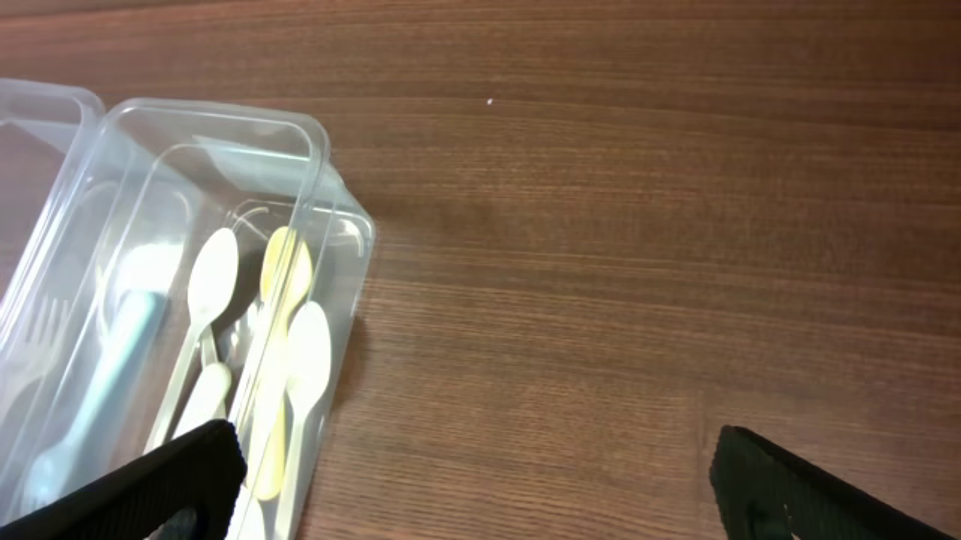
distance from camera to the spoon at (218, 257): 305 mm.
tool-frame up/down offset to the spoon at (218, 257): 49 mm down.
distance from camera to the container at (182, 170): 295 mm.
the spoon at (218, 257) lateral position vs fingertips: 163 mm left.
